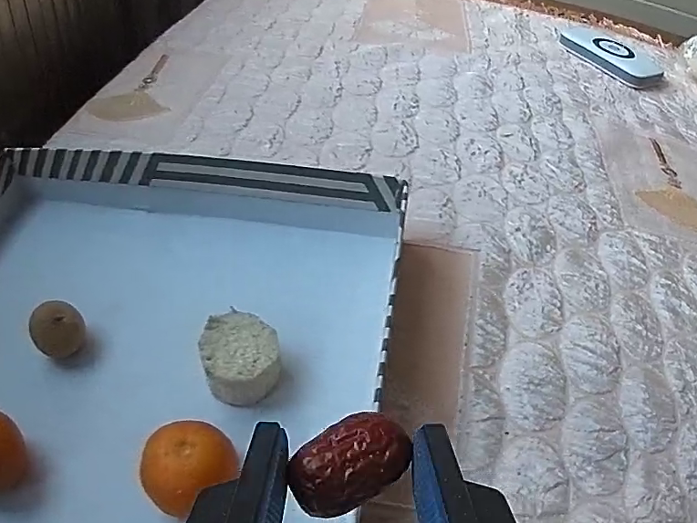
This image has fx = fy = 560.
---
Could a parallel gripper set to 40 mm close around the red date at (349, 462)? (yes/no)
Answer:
yes
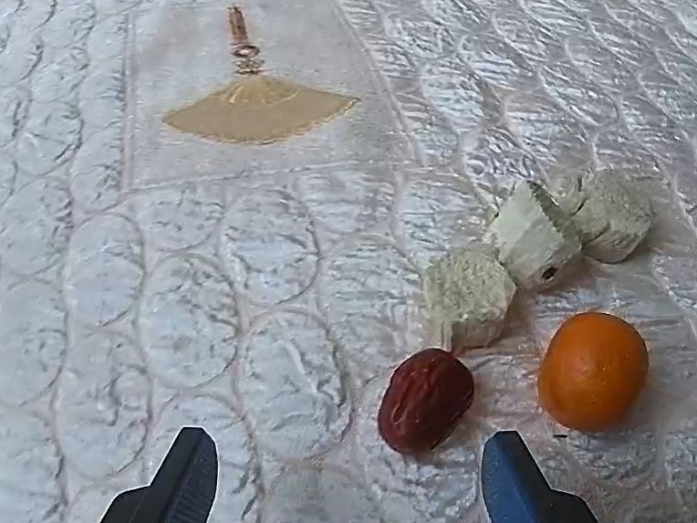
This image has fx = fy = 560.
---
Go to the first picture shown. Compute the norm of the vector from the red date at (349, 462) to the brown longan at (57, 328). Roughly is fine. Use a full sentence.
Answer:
A string stretched from the red date at (349, 462) to the brown longan at (57, 328) would measure 154 mm.
